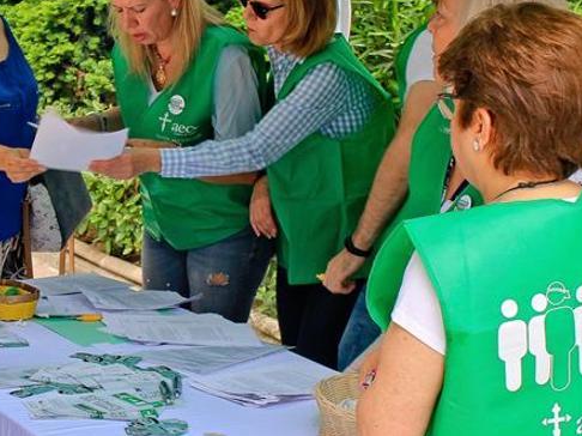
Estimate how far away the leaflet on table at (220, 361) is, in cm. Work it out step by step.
Opposite edges: (141, 351), (285, 349)
Real span ≈ 34.8 cm
Span in pixels = √((285 - 141)² + (351 - 349)²) = 144 px
Focal length ≈ 1210 px
Distance from the camera = focal length × real span / span in pixels = 1210 × 34.8 / 144 = 292.4 cm
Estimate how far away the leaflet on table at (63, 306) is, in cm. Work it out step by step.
Opposite edges: (35, 312), (97, 311)
Real span ≈ 17.1 cm
Span in pixels = √((97 - 35)² + (312 - 311)²) = 62 px
Distance from the camera = focal length × real span / span in pixels = 1210 × 17.1 / 62 = 333.7 cm
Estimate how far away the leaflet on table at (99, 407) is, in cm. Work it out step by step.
Opposite edges: (25, 405), (156, 408)
Real span ≈ 27.9 cm
Span in pixels = √((156 - 25)² + (408 - 405)²) = 131 px
Distance from the camera = focal length × real span / span in pixels = 1210 × 27.9 / 131 = 257.7 cm
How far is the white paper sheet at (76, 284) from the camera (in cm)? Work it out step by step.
Opposite edges: (39, 292), (123, 281)
Real span ≈ 25.1 cm
Span in pixels = √((123 - 39)² + (292 - 281)²) = 85 px
Distance from the camera = focal length × real span / span in pixels = 1210 × 25.1 / 85 = 357.3 cm
